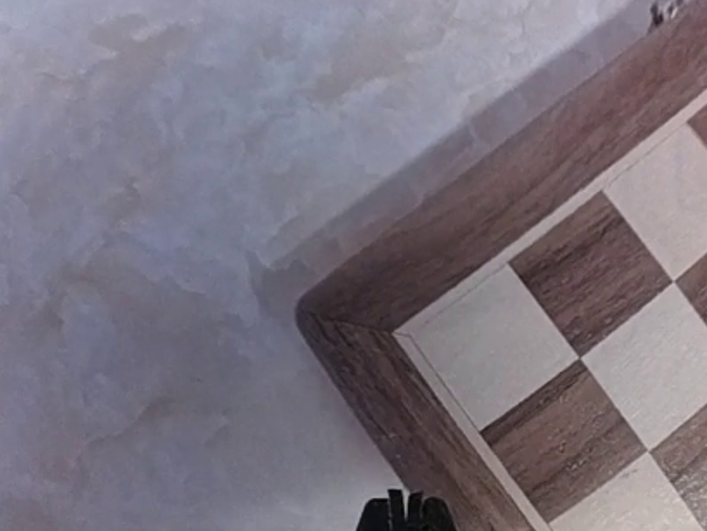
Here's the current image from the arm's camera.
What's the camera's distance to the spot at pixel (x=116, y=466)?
0.198 metres
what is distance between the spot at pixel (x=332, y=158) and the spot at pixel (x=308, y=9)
0.057 metres
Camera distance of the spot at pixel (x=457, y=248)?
0.153 metres
